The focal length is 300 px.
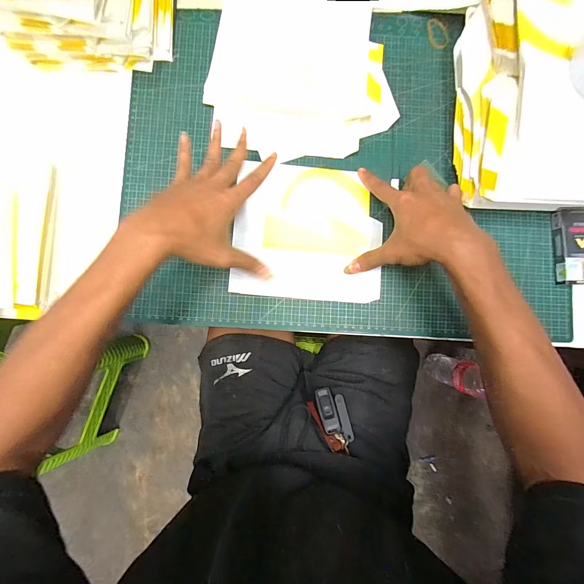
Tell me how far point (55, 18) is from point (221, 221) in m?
0.303

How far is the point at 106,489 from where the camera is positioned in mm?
1049

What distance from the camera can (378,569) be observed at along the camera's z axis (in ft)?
0.985

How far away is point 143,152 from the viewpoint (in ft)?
1.307

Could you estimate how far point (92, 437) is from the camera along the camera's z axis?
35.50 inches

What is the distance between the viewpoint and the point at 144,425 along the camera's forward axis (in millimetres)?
1053

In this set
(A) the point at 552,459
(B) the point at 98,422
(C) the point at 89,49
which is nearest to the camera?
(A) the point at 552,459

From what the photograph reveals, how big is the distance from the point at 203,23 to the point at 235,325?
1.376ft

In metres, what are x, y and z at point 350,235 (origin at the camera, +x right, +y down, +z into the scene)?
(0.076, -0.074, 0.393)

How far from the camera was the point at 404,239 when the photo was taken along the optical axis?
0.323 m

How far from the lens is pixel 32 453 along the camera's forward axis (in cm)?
25.6

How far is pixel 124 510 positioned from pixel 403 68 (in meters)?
1.441

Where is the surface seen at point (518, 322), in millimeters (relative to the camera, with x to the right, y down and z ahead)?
(213, 28, 285)

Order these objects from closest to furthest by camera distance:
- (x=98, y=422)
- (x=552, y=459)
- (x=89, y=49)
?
(x=552, y=459), (x=89, y=49), (x=98, y=422)

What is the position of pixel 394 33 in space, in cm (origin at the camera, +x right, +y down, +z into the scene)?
(14.4, -36.4, 42.6)

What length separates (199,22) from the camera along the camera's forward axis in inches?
16.47

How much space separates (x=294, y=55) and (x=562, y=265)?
1.483 ft

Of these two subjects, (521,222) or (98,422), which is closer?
(521,222)

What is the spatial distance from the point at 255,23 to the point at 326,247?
1.059 feet

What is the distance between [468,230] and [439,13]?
35.5cm

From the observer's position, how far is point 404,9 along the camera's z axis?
1.378 feet

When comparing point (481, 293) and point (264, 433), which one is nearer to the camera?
point (481, 293)

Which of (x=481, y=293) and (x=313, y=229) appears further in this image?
(x=313, y=229)
